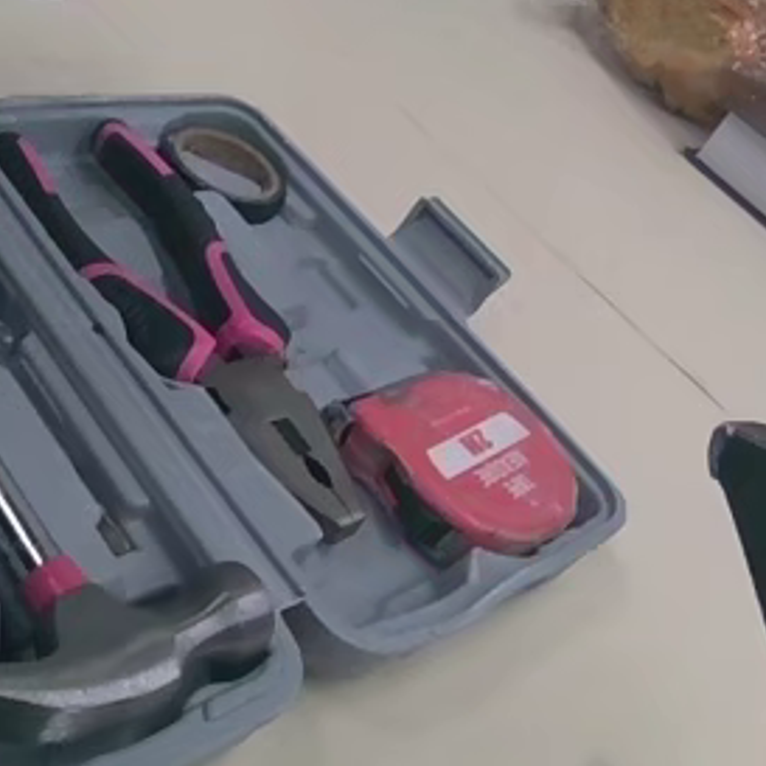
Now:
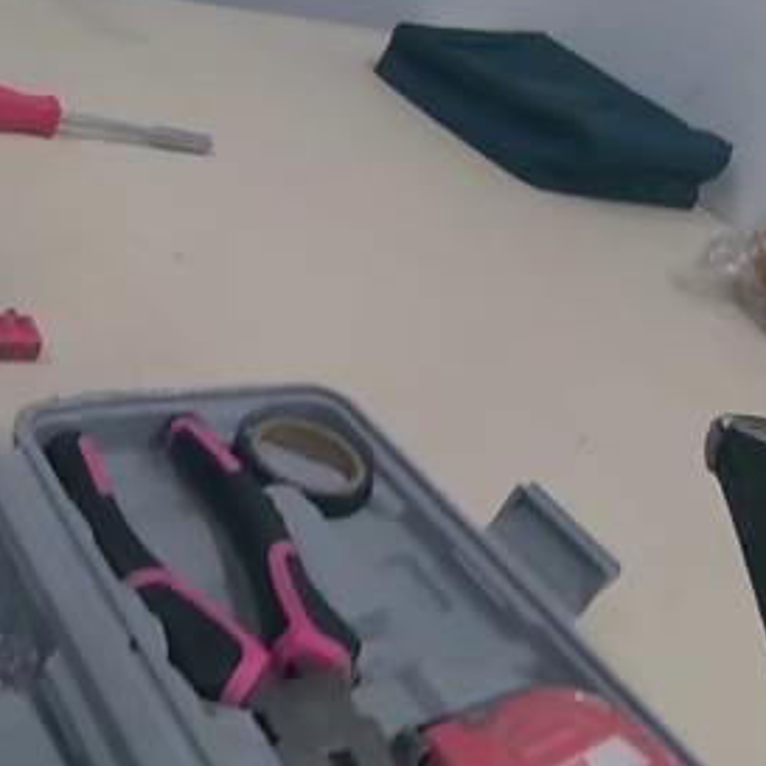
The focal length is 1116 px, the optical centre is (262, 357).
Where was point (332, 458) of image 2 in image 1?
[247, 168]
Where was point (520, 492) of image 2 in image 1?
[423, 204]
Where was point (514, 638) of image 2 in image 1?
[414, 332]
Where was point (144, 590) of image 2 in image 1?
[98, 281]
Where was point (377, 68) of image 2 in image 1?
out of view
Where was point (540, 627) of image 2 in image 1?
[437, 323]
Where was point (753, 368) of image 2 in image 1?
[590, 98]
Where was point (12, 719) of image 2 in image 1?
[4, 386]
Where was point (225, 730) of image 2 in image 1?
[185, 402]
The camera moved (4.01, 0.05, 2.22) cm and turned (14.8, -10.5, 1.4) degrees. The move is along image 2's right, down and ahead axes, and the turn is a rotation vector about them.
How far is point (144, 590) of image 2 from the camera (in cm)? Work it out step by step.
Match in image 1: (98, 281)
Lens distortion: small
With the camera's turn undone = (98, 281) rotated by (-14.8, 10.5, -1.4) degrees = (306, 574)
Shift in x = 306 - 144 = 162 px
Pixels from centre = 306 - 262 = 44 px
Depth = (focal length * move right - pixels from centre * move ahead) / shift = (1116 * 4.01 - 44 * 2.22) / 162 = (4475.16 - 97.68) / 162 = 4377.48 / 162 = 27.0 cm
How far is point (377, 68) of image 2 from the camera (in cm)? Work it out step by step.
Match in image 1: out of view, so can't triangulate
Depth ≈ 86.0 cm
